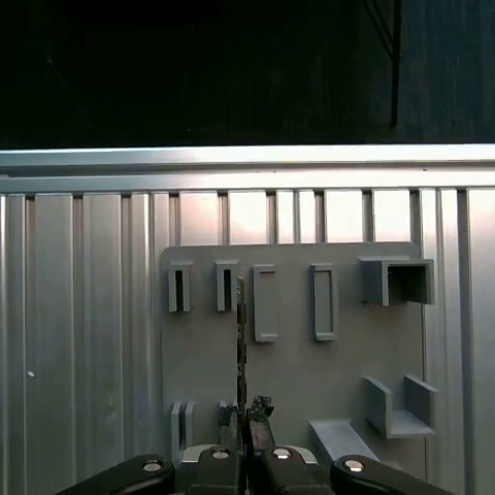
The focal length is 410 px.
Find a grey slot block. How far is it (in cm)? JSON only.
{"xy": [403, 273], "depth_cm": 32.1}
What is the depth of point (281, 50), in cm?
119.2
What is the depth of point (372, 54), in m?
1.20
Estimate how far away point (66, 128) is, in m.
1.18
